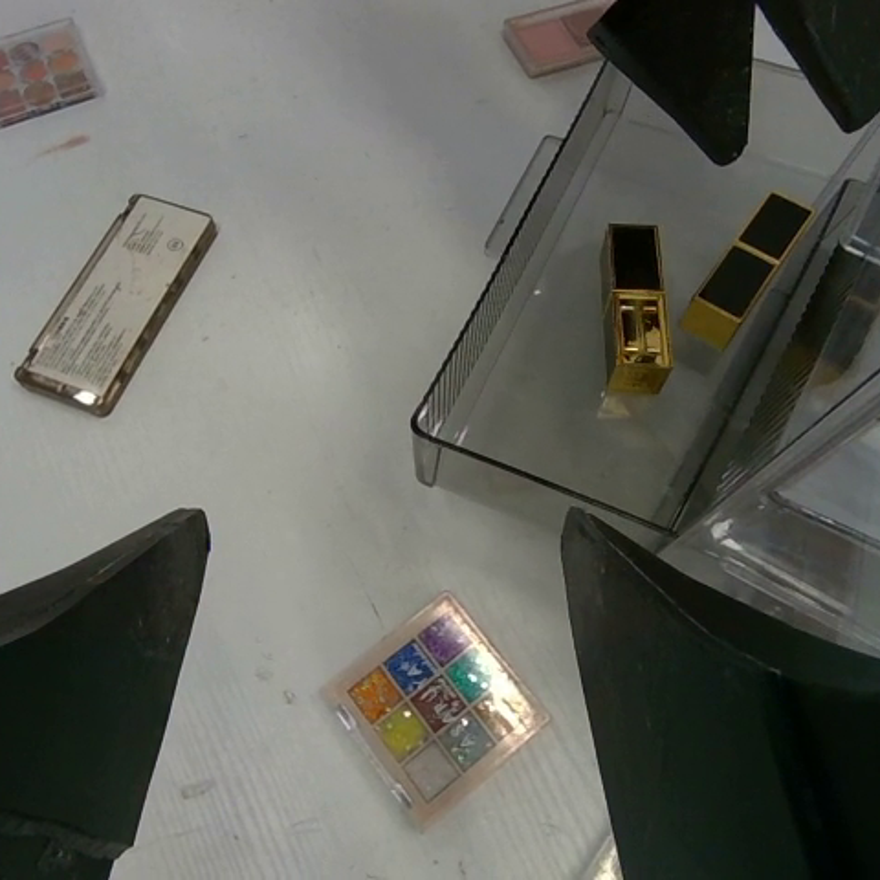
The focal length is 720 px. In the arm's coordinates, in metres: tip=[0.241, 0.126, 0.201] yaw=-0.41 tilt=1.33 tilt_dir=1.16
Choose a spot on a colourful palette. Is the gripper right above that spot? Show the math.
Colourful palette: pixel (435, 704)
Going straight down, the gripper lands at: (384, 665)
Gap right in the picture ≈ 0.022 m
Gap up in the picture ≈ -0.016 m
Picture right, in the arm's axes = (cos(yaw), sin(yaw)) = (cos(-0.41), sin(-0.41)) = (0.917, -0.399)
Picture up, in the arm's axes = (-sin(yaw), cos(yaw)) = (0.399, 0.917)
Move = gap right × picture right + gap up × picture up = 0.022 × (0.917, -0.399) + (-0.016) × (0.399, 0.917) = (0.014, -0.023) m
Target = tip + move = (0.241, 0.126) + (0.014, -0.023) = (0.255, 0.103) m
Length of the move = √(0.014² + (-0.023)²) = 0.027 m
Lined up (within 0.02 m)? 0.027 ≥ 0.02, so no
